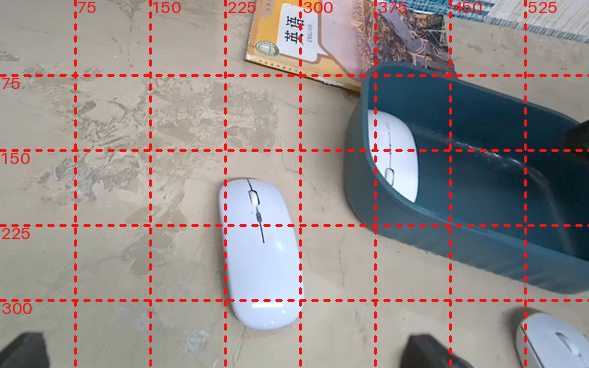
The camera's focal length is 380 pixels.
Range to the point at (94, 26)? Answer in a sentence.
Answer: In this image, the depth of the point at (94, 26) is roughly 36.5 centimeters.
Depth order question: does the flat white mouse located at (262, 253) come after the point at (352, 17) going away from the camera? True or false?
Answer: false
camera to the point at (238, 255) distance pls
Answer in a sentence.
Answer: From the viewpoint of this photo, the point at (238, 255) is 26.8 centimeters away.
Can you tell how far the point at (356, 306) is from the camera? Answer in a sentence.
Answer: The scene depth at the point at (356, 306) is 30.8 centimeters.
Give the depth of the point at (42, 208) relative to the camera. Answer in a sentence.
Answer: As far as I can tell, the point at (42, 208) is 25.8 centimeters from the camera.
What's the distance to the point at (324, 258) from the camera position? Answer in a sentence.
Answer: Seen from the camera, the point at (324, 258) lies at a depth of 31.9 centimeters.
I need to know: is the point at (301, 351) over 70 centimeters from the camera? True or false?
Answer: false
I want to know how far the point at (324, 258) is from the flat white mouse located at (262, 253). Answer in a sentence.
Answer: The 3D distance between the point at (324, 258) and the flat white mouse located at (262, 253) comes to 6.6 centimeters.
